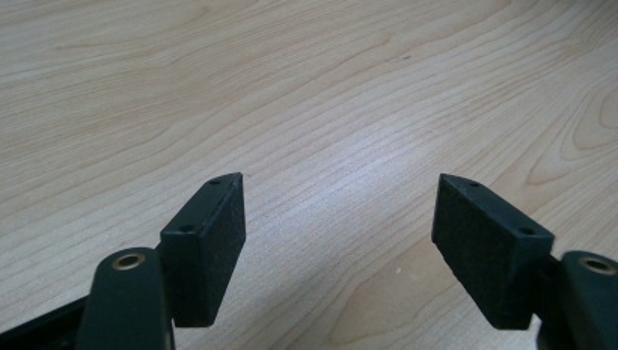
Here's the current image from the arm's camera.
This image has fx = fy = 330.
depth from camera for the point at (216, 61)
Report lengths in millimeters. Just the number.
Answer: 206
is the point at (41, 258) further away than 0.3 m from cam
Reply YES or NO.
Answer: NO
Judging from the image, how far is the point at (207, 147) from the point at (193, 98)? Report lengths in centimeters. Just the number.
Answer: 3.6
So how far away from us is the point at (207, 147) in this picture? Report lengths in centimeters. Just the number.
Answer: 17.0
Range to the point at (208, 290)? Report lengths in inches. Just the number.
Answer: 2.8
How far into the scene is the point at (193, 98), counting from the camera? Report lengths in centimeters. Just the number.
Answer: 18.7
